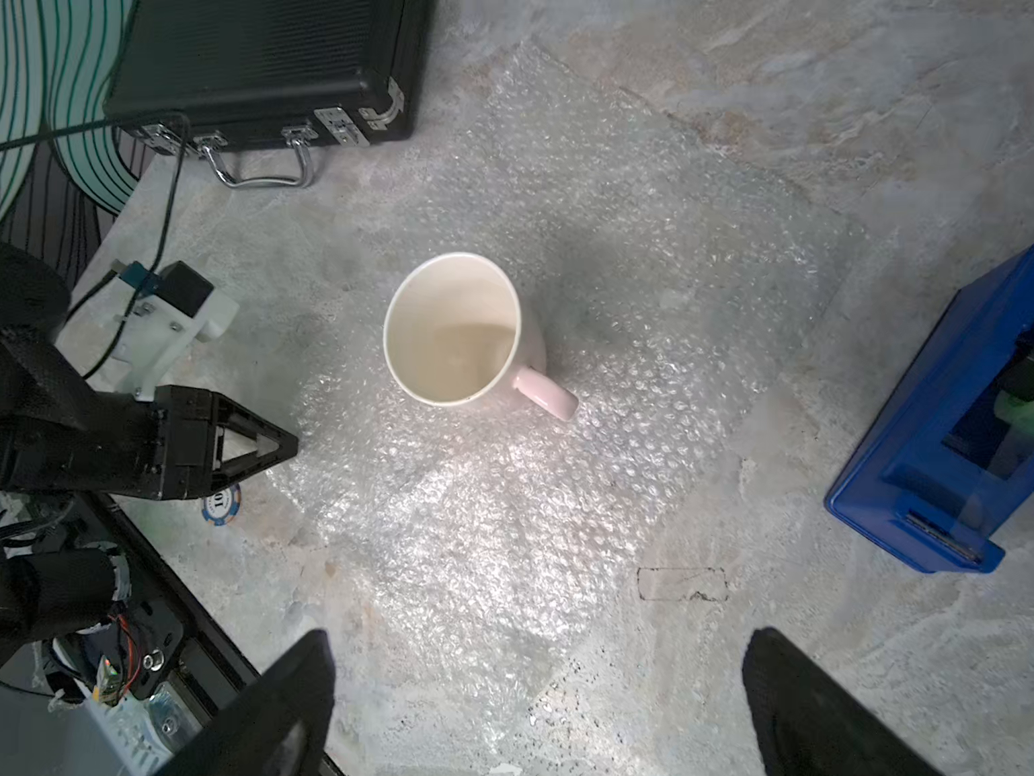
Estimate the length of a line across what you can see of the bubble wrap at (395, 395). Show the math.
Physical size ≈ 50.3 cm
Edge pixels: (229, 625), (614, 94)
Size in the image = √((614 - 229)² + (625 - 94)²) = 656 px
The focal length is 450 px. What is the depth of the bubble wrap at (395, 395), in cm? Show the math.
Distance = focal length · physical size / size in the image = 450 · 50.3 / 656 = 34.5 cm
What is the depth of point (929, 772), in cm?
6.3
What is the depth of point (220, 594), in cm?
37.1
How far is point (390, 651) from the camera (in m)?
0.329
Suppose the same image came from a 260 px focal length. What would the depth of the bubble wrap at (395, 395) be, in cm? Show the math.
Distance = focal length · physical size / size in the image = 260 · 50.3 / 656 = 19.9 cm
